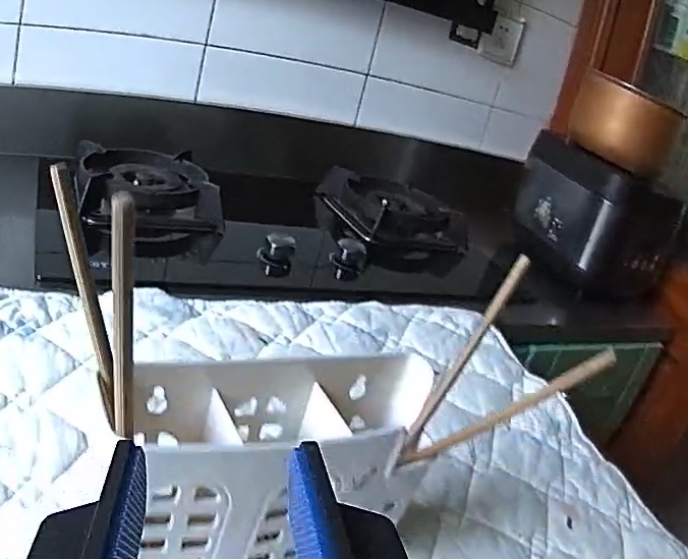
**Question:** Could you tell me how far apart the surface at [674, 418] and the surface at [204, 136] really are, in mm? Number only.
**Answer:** 1068

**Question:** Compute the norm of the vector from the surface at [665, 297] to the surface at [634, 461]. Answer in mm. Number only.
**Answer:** 340

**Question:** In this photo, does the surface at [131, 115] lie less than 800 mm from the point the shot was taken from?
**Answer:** nope

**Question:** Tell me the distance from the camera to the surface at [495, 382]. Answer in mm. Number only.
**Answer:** 670

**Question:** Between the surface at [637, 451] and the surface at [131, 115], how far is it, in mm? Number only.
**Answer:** 1192

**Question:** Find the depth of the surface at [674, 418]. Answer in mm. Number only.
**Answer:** 1127

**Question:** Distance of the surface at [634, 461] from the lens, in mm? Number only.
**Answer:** 1193

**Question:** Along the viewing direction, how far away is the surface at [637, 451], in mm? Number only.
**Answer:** 1189

